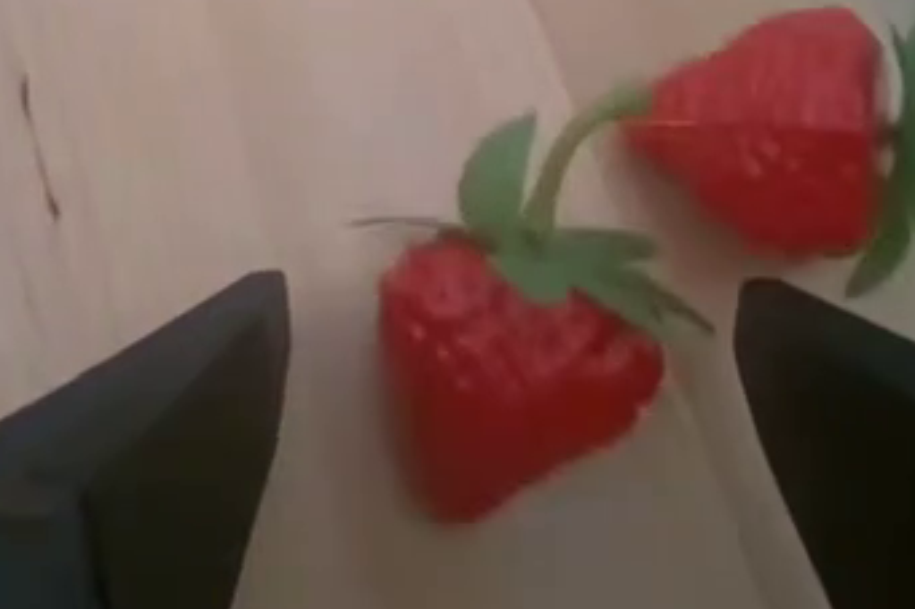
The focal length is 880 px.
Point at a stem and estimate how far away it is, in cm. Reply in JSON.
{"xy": [626, 100], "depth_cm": 12.9}
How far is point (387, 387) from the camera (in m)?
0.115
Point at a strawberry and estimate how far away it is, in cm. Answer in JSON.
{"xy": [524, 309], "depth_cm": 9.2}
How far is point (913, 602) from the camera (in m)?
0.075
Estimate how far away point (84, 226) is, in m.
0.118
